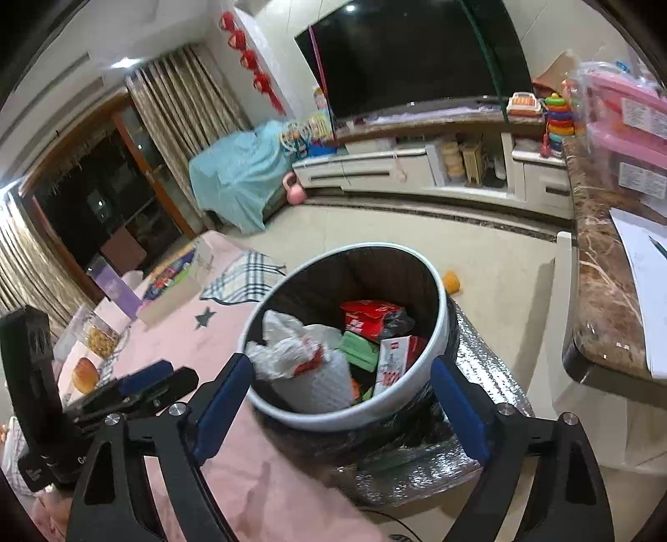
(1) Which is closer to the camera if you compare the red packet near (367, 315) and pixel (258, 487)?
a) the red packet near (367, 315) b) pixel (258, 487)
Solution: b
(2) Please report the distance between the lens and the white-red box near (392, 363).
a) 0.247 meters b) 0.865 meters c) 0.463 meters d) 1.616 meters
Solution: a
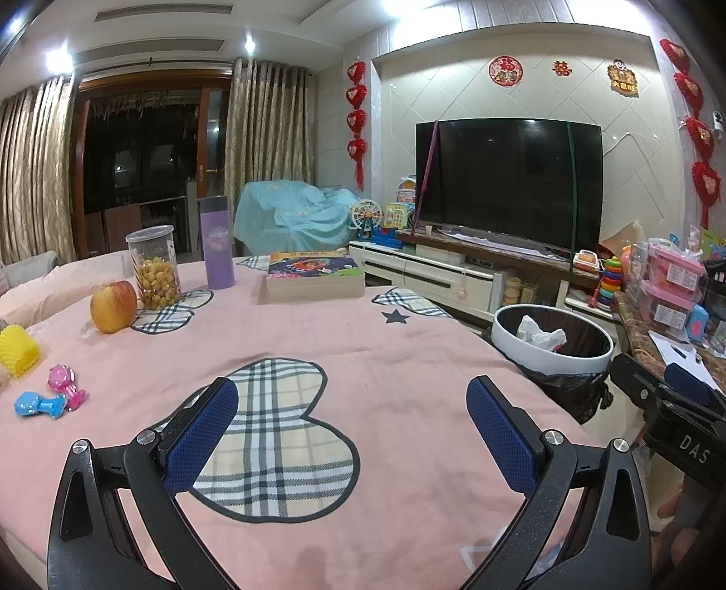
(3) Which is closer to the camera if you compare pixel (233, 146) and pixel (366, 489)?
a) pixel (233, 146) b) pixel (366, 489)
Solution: b
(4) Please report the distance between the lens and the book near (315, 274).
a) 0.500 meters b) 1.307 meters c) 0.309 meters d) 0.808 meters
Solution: a
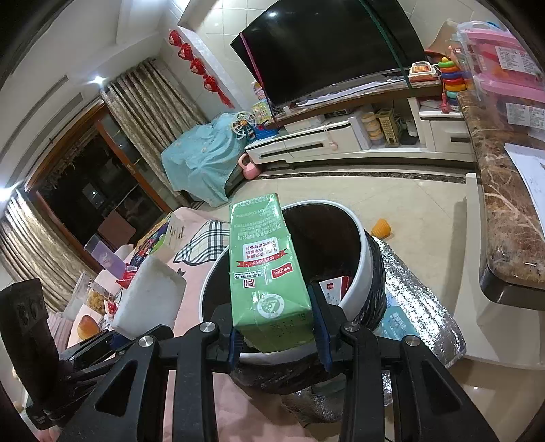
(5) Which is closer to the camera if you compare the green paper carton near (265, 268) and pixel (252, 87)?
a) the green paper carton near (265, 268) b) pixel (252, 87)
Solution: a
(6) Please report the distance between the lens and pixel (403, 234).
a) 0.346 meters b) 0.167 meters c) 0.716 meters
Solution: c
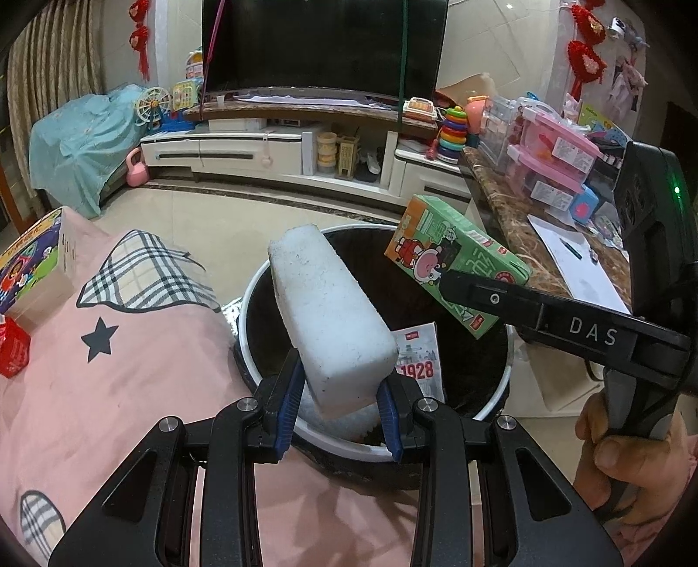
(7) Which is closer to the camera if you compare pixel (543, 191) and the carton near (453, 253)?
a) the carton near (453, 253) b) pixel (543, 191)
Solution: a
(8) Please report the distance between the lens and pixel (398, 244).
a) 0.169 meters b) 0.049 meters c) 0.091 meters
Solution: a
